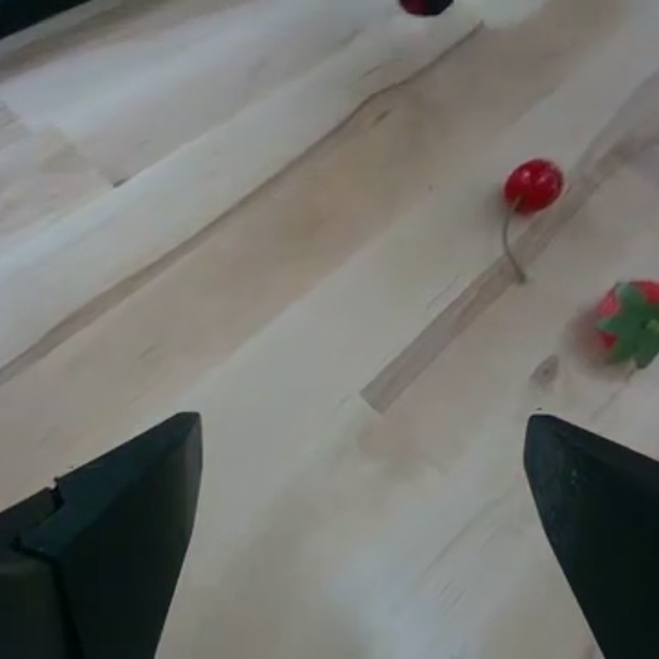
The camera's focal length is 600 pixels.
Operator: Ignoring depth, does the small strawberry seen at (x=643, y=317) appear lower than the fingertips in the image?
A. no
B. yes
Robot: A
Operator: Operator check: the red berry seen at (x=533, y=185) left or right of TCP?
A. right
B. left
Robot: A
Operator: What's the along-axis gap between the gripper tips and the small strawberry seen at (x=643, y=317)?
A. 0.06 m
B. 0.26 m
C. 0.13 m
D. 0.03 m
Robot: C
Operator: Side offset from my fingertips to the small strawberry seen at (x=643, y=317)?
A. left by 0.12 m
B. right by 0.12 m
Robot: B
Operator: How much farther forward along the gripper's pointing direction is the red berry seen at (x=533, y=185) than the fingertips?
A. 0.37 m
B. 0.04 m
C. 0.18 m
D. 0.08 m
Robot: C
